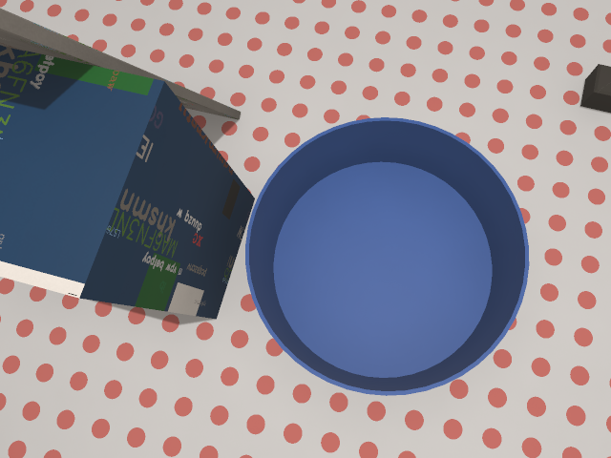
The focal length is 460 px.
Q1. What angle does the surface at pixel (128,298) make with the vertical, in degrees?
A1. 0 deg

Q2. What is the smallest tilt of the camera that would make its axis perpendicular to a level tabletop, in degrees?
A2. 16 deg

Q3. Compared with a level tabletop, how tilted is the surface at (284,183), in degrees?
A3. 88 deg

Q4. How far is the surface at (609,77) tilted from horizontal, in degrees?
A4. 0 deg

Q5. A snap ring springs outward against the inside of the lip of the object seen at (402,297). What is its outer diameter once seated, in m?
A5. 0.141 metres

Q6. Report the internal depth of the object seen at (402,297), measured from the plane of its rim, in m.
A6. 0.054 metres

